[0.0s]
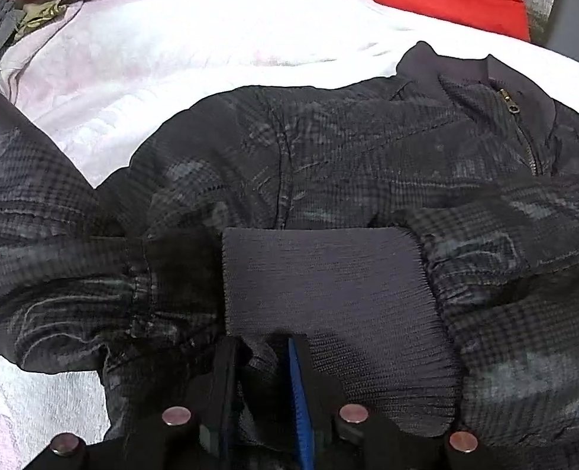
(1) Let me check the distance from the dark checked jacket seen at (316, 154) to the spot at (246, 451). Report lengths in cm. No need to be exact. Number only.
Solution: 16
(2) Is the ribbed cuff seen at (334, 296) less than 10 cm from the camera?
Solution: no
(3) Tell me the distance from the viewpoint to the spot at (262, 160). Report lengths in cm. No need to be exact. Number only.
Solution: 20
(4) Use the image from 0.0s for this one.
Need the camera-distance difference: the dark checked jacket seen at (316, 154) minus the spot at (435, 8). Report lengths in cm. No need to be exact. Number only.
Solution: -31
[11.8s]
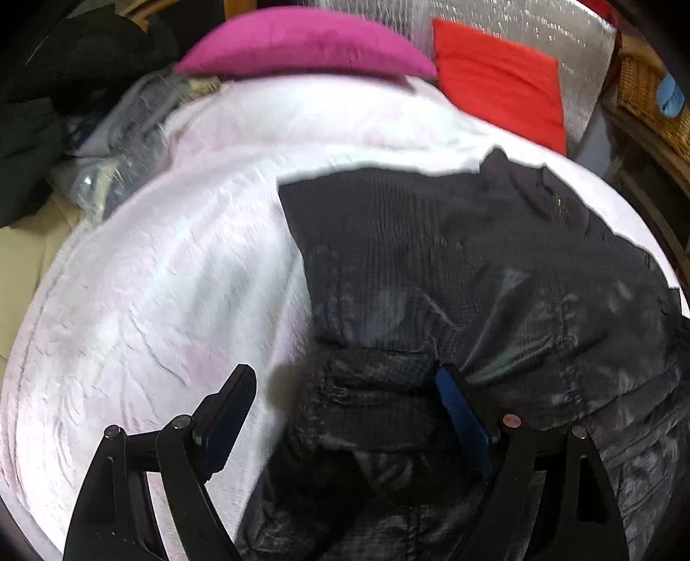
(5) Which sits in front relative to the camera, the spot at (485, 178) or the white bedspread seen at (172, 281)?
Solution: white bedspread seen at (172, 281)
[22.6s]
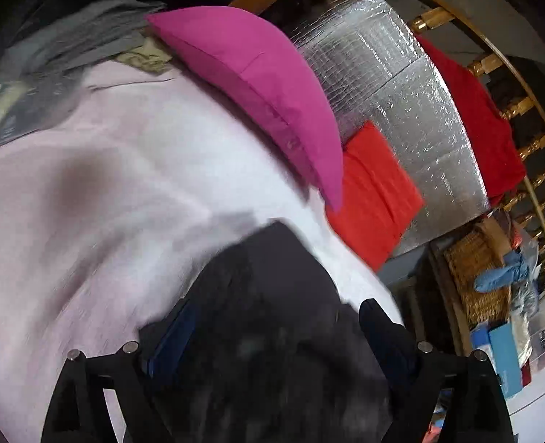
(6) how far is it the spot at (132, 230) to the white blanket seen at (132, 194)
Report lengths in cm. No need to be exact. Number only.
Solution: 5
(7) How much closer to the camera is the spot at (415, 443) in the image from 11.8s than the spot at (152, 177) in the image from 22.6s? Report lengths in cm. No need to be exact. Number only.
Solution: 16
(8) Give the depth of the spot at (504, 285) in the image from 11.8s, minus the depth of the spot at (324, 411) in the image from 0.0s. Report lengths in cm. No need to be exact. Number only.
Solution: 4
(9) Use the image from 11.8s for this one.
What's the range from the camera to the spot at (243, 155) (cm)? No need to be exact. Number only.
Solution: 31
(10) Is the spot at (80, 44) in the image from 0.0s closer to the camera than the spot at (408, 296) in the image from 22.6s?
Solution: yes
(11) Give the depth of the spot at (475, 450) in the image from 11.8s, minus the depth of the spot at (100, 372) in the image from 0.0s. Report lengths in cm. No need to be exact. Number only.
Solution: -5
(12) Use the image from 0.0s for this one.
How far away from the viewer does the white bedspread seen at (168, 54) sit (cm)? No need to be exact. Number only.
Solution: 36
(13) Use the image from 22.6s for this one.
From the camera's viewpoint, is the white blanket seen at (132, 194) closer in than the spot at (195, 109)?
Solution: yes
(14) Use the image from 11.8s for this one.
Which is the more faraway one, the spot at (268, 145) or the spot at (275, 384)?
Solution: spot at (268, 145)
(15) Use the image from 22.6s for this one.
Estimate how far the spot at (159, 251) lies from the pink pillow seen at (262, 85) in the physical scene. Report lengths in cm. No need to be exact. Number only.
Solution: 24
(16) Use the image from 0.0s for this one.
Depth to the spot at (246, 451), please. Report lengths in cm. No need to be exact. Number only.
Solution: 10
